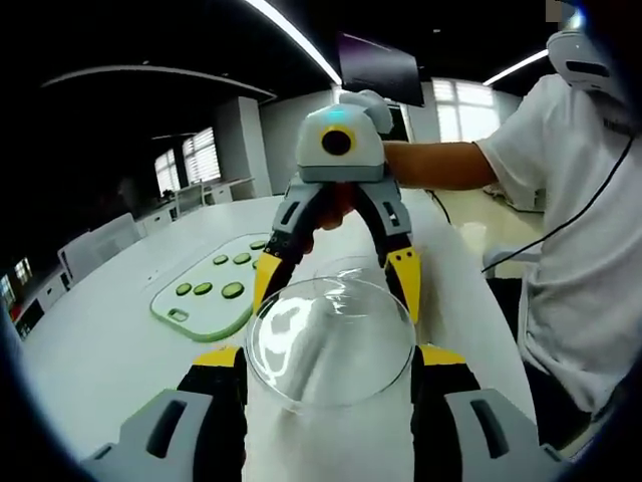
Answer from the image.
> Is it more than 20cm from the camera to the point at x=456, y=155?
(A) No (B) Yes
B
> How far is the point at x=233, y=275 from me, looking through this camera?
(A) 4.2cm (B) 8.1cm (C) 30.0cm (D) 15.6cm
C
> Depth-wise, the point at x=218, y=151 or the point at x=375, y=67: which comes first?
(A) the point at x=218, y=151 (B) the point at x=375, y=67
B
